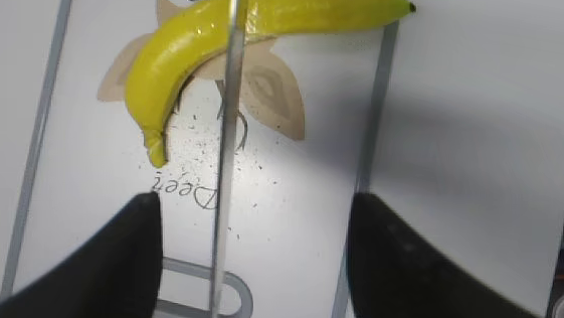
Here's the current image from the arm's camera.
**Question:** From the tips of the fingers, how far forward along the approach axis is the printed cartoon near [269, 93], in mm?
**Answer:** 198 mm

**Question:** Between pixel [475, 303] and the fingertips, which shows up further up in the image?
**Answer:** the fingertips

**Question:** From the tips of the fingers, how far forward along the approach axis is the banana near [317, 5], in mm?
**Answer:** 182 mm

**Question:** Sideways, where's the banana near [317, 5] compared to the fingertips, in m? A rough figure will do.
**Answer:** 0.04 m right

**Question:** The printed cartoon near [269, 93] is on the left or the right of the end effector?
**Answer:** right

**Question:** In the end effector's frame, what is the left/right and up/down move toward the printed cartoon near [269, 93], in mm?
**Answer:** 13 mm right, 35 mm down

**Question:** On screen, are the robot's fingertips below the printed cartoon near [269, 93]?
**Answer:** yes

